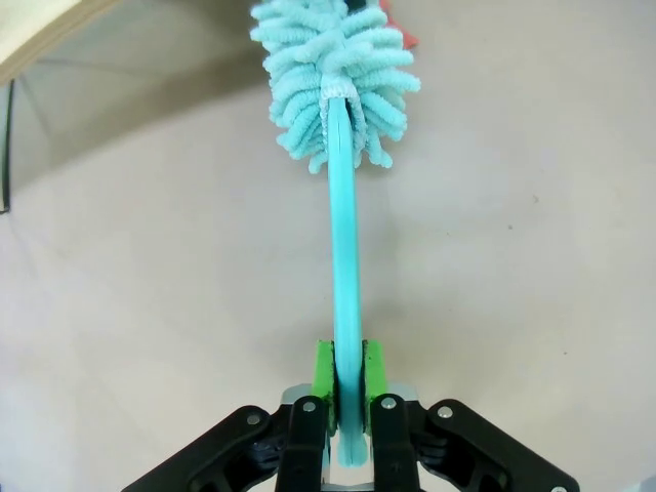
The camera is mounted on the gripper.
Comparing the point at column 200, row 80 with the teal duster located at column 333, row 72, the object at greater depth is the point at column 200, row 80.
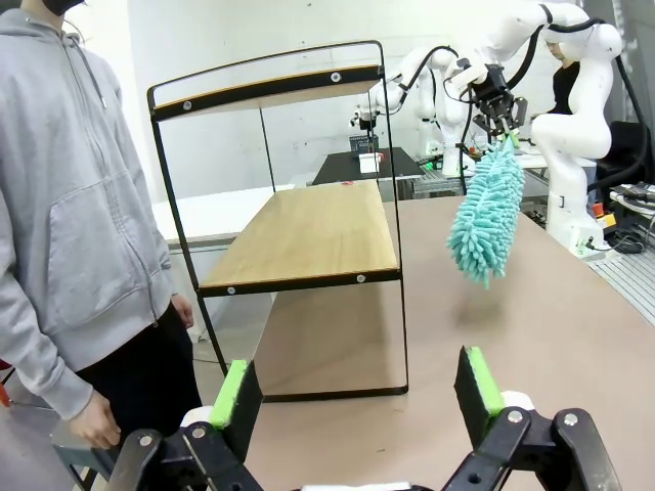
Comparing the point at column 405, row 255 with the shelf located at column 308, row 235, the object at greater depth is the point at column 405, row 255.
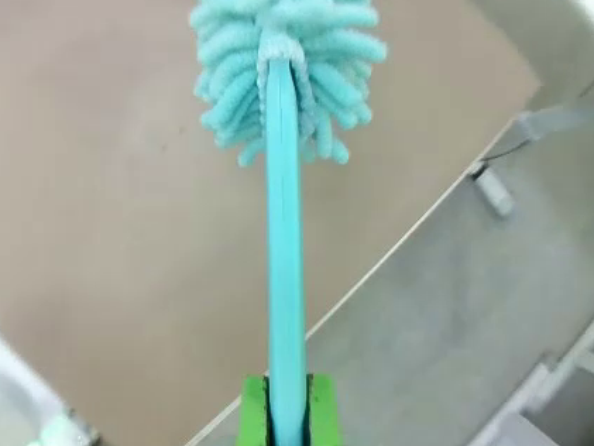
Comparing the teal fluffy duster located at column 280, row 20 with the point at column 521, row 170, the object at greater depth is the point at column 521, row 170.
